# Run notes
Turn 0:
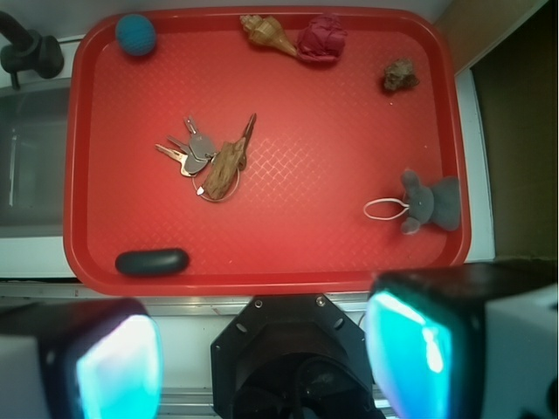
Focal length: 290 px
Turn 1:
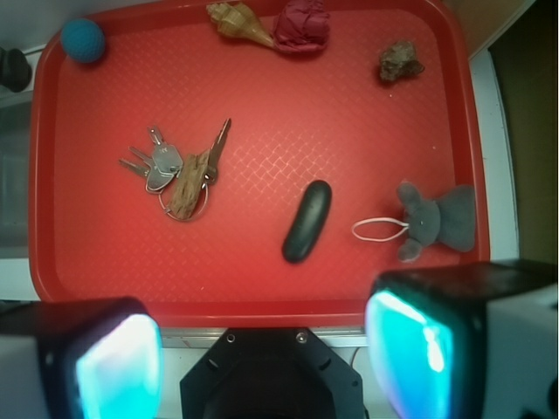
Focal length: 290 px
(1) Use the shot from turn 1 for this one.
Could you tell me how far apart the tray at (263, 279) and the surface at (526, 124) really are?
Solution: 26.5 cm
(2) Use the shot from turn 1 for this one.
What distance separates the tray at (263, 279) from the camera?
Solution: 25.0 cm
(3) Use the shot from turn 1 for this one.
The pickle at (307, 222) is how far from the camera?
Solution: 23.6 cm
